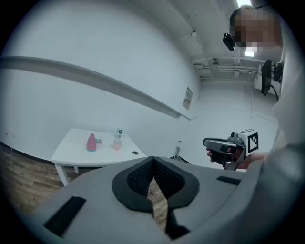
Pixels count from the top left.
From the lens, the spot at pixel x=115, y=117 is about 1.0 m away.
Of the spot at pixel x=116, y=160 and the spot at pixel x=200, y=77, the shallower in depth is the spot at pixel x=116, y=160.
Measured from the camera, the spot at pixel x=178, y=66 is 1.3 m away.
